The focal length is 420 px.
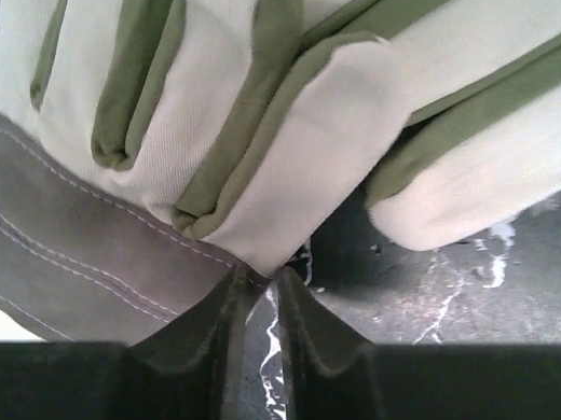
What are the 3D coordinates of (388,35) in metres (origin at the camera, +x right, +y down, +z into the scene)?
(0.028, -0.045, 0.110)

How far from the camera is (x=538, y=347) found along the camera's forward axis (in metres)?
0.035

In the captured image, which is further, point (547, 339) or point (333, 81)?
point (547, 339)

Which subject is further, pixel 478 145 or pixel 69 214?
pixel 69 214

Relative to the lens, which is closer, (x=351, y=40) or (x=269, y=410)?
(x=351, y=40)

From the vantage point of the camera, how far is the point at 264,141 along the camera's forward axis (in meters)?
0.121

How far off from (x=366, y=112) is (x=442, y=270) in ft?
0.215

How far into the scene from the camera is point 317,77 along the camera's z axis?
10.7 centimetres

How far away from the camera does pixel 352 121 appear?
115 millimetres

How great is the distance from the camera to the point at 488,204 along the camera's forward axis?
0.401 ft

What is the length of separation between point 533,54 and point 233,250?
102 mm

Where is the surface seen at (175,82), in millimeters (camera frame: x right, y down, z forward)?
(-31, -37, 123)

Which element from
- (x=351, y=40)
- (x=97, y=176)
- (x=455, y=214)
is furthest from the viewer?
(x=97, y=176)

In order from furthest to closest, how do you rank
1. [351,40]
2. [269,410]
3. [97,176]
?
[269,410], [97,176], [351,40]

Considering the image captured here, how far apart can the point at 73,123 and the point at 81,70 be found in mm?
19

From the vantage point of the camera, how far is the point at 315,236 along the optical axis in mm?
151

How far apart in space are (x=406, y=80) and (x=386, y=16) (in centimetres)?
1.7

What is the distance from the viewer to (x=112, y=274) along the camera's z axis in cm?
17.0

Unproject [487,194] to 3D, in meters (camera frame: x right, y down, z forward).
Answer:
(0.058, -0.004, 0.120)

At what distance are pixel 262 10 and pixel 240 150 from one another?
39 millimetres

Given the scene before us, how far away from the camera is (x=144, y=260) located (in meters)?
0.164

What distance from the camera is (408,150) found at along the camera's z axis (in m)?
0.121
